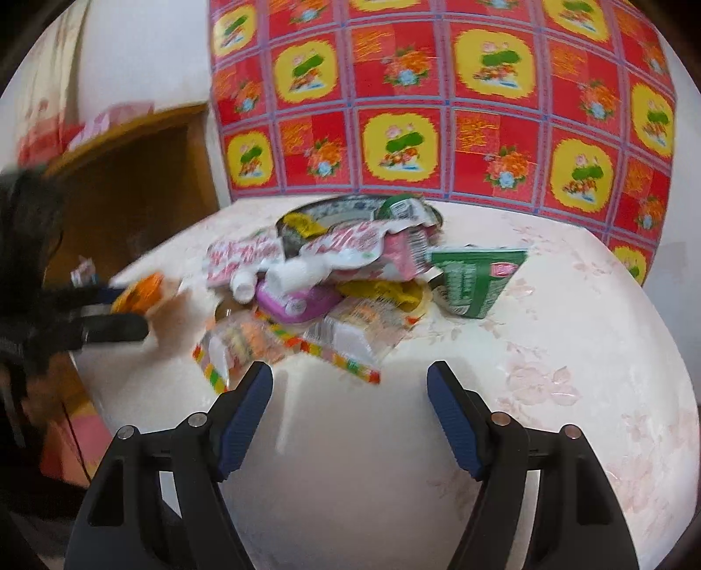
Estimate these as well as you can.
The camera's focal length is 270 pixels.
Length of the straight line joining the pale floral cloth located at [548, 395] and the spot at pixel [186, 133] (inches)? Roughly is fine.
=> Approx. 26 in.
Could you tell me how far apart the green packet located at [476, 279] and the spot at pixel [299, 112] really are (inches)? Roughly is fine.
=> Approx. 16 in.
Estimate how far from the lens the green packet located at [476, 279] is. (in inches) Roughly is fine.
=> Approx. 5 in.
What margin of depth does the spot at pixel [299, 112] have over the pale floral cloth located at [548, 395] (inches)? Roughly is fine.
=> Approx. 11 in.
